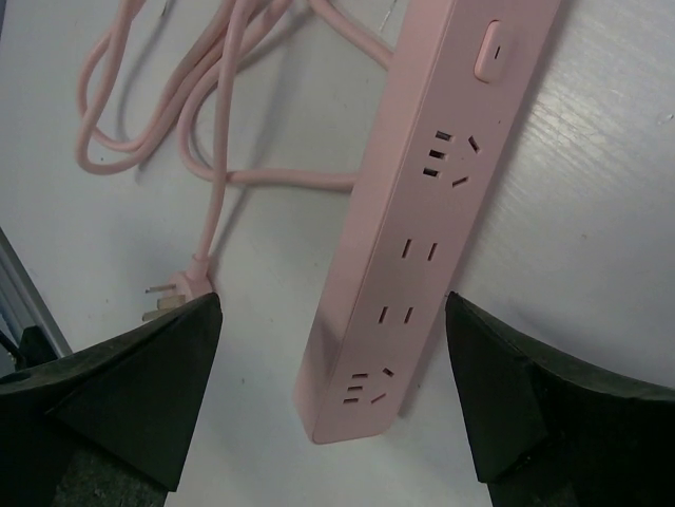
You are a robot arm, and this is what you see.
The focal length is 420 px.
Going 2.1 centimetres along the direction the fingers point: short of the power strip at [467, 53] still? Yes or no?
Answer:
yes
how much to nudge the hand left or right for the power strip
(in centimeters) Reply in plain English.
Answer:
Best guess: 4.4 centimetres right.
Lateral offset direction of the button relative to the TCP: left or right? Reply in plain English.
Answer:
From what I can see, right.
